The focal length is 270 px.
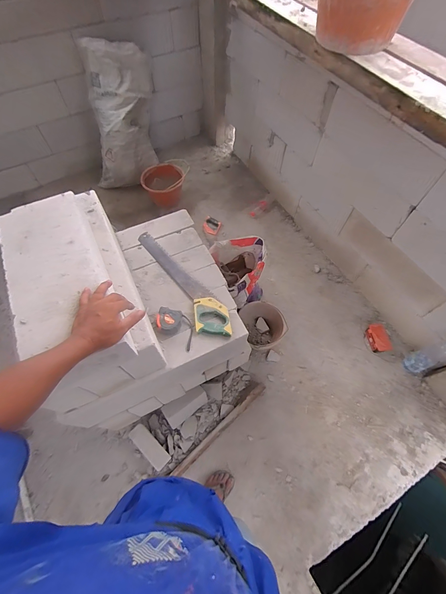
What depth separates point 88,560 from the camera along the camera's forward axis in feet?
0.718

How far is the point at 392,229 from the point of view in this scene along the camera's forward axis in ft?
4.143

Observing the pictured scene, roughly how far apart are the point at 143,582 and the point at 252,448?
115.1cm

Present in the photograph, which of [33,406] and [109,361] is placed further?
[109,361]

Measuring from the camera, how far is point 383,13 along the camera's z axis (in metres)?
0.590

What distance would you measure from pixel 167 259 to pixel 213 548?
0.840 metres

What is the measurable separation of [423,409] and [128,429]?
4.640 ft

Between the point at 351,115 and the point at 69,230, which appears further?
the point at 351,115

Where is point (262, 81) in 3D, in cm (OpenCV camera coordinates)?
(22.4, -123.5, 157.1)

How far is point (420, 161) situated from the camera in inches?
41.22

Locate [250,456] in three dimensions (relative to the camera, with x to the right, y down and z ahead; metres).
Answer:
(0.122, 0.718, 1.230)

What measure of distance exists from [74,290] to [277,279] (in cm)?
126.5

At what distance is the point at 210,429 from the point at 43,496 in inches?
29.12

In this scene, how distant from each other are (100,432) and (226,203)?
165.1 centimetres

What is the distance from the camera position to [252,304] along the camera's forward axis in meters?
1.470

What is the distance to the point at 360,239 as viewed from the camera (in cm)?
146.7

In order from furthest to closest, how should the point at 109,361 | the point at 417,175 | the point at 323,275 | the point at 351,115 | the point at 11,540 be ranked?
the point at 323,275
the point at 351,115
the point at 417,175
the point at 109,361
the point at 11,540

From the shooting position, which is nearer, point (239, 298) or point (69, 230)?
point (69, 230)

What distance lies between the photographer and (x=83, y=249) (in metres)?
0.657

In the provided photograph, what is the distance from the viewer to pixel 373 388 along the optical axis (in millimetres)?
1387

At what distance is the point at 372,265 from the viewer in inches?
57.67

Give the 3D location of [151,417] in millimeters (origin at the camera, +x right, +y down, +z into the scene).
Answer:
(-335, 559, 1274)

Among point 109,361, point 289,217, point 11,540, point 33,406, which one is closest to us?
point 11,540
